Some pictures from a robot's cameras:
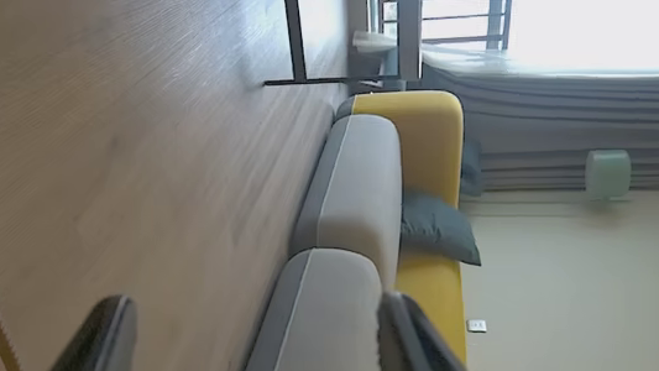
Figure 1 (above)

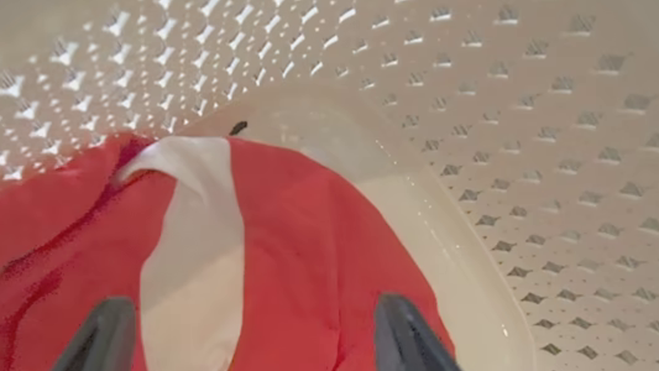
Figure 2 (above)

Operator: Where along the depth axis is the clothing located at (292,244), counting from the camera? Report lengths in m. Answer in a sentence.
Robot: The scene depth at the clothing located at (292,244) is 0.21 m.
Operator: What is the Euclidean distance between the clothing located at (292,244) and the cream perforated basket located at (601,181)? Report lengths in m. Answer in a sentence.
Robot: Going straight from the clothing located at (292,244) to the cream perforated basket located at (601,181) covers 0.10 m.
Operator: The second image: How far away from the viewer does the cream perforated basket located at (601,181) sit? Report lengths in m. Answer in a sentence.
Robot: From the lens, the cream perforated basket located at (601,181) is about 0.17 m away.
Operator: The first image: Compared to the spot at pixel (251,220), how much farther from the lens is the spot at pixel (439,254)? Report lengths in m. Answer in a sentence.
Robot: With the spot at pixel (251,220) set to zero depth, the spot at pixel (439,254) sits at 1.24 m.
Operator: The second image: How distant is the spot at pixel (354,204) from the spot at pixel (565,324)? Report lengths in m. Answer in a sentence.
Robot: Between the spot at pixel (565,324) and the spot at pixel (354,204), the distance is 0.09 m.
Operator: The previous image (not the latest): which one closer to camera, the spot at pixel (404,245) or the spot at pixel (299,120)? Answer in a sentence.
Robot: Between the spot at pixel (404,245) and the spot at pixel (299,120), the one more in the foreground is the spot at pixel (299,120).
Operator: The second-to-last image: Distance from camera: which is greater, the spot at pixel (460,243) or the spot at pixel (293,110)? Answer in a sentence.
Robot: Comparing the spot at pixel (293,110) and the spot at pixel (460,243), the more distant object is the spot at pixel (460,243).
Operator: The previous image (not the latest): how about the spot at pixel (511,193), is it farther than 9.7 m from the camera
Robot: no
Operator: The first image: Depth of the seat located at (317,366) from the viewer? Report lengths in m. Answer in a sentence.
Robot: The distance between the camera and the seat located at (317,366) comes out to 1.48 m.
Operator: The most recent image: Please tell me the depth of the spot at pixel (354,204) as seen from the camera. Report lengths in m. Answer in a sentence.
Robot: The spot at pixel (354,204) lies at roughly 0.22 m from the camera.
